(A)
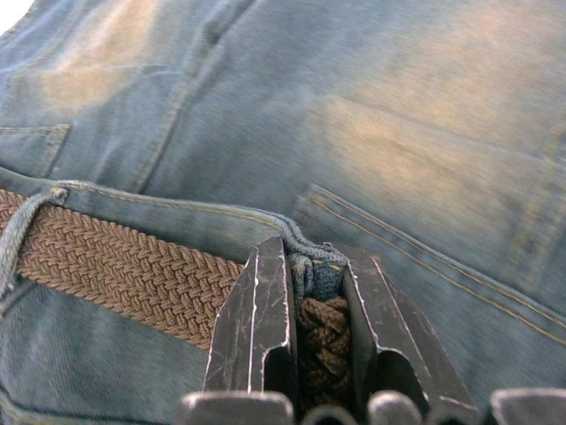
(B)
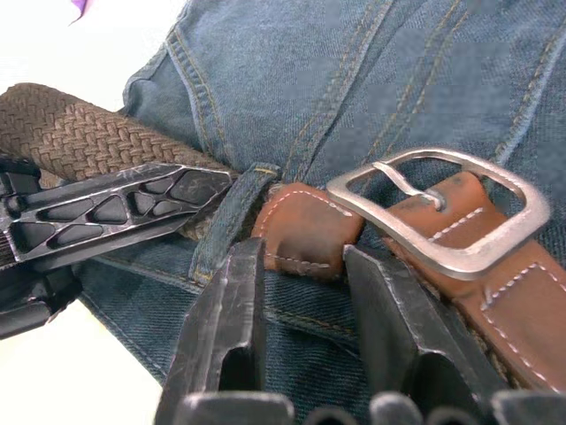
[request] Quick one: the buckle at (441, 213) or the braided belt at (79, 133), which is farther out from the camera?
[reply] the braided belt
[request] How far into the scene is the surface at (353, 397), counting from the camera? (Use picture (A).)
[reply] approx. 0.069 metres
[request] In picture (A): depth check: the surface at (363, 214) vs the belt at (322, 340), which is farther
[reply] the surface at (363, 214)
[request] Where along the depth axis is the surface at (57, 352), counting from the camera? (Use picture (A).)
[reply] approx. 0.121 metres
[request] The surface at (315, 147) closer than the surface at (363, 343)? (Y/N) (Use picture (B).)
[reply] N
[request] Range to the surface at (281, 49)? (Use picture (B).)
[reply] approx. 0.180 metres
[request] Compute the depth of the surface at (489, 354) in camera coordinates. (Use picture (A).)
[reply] approx. 0.114 metres
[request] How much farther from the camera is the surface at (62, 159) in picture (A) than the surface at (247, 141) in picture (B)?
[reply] 0.060 metres
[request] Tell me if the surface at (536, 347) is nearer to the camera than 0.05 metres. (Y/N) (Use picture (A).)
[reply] N
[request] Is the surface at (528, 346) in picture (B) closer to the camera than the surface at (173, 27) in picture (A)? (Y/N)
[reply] Y
